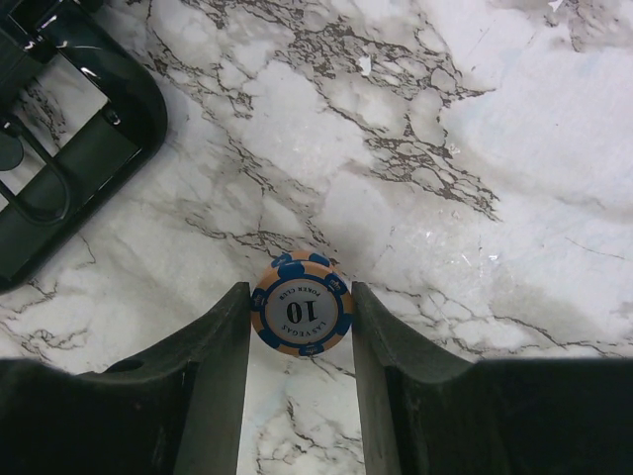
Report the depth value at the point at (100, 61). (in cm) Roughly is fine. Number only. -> 15
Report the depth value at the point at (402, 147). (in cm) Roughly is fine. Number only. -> 18
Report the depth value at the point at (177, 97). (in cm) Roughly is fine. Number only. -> 18
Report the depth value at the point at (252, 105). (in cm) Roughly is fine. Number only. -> 18
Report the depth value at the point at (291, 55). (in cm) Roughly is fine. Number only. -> 17
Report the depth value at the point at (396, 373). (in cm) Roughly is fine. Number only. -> 7
